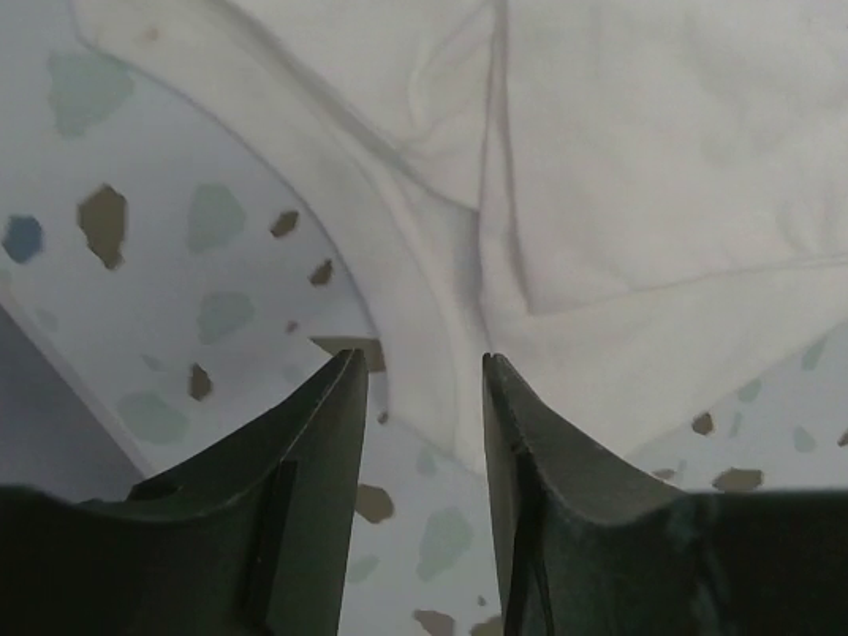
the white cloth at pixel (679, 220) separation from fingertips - 4 inches
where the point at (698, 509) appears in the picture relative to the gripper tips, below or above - below
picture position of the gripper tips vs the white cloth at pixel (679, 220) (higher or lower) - lower
